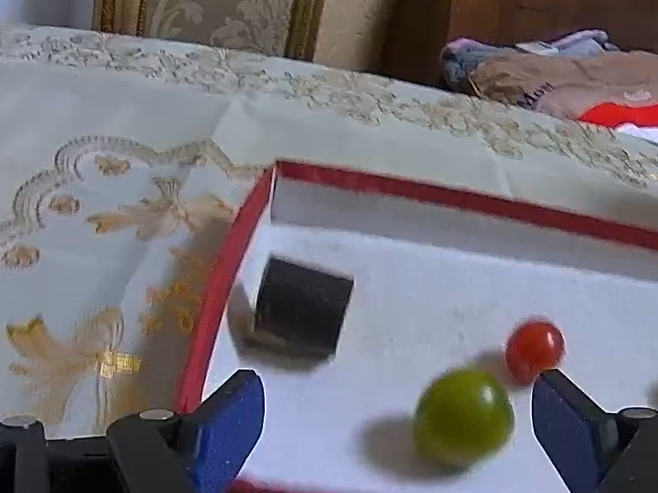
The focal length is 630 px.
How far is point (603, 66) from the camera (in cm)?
145.2
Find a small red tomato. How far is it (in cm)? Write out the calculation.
Pixel: (534, 349)
Opposite edges: (507, 367), (559, 330)
Size in pixels = sqrt((559 - 507)^2 + (367 - 330)^2) = 64 px
True size: about 2.7 cm
Depth = focal length * true size / size in pixels = 630 * 2.7 / 64 = 26.6 cm
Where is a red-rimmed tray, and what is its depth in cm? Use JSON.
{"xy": [490, 207], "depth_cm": 33.9}
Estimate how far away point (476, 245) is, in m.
0.344
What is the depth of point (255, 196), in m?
0.287
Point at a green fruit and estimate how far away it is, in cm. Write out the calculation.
Pixel: (462, 416)
Opposite edges: (412, 441), (508, 396)
Size in pixels = sqrt((508 - 412)^2 + (441 - 396)^2) = 106 px
True size: about 3.6 cm
Depth = focal length * true size / size in pixels = 630 * 3.6 / 106 = 21.4 cm
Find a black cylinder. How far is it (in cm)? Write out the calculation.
Pixel: (302, 314)
Opposite edges: (255, 299), (343, 322)
Size in pixels = sqrt((343 - 255)^2 + (322 - 299)^2) = 91 px
True size: about 3.4 cm
Depth = focal length * true size / size in pixels = 630 * 3.4 / 91 = 23.5 cm
